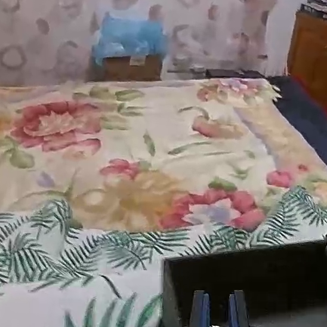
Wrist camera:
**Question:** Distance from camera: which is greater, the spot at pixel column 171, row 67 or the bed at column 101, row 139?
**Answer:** The spot at pixel column 171, row 67

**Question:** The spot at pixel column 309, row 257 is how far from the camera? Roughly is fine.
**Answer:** 21 centimetres

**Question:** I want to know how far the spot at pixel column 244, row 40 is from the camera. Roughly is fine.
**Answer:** 202 centimetres

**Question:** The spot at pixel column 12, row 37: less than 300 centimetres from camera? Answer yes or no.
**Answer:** Yes

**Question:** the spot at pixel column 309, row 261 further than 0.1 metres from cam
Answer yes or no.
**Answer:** Yes

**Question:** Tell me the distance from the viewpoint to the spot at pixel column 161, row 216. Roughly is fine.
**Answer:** 71 centimetres

